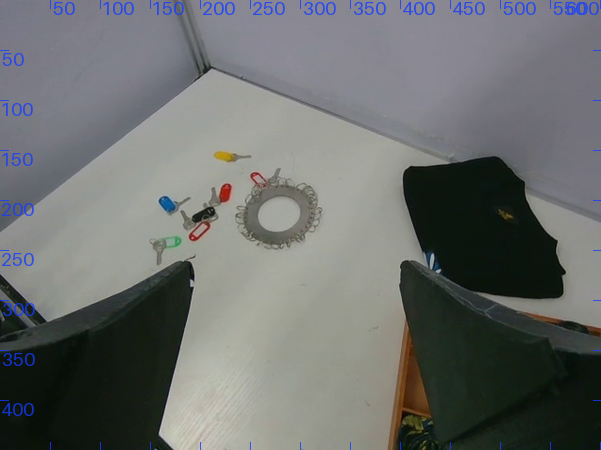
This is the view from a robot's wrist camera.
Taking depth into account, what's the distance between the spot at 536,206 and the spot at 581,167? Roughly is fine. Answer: 9 cm
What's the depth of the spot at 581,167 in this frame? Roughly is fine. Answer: 62 cm
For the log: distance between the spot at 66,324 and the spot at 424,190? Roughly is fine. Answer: 67 cm
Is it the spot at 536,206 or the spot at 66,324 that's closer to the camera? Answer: the spot at 66,324
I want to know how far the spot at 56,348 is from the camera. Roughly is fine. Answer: 7 cm
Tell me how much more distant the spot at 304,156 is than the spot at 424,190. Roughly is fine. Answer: 12 cm
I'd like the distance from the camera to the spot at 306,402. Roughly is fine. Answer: 53 cm
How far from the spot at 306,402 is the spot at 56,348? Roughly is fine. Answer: 52 cm
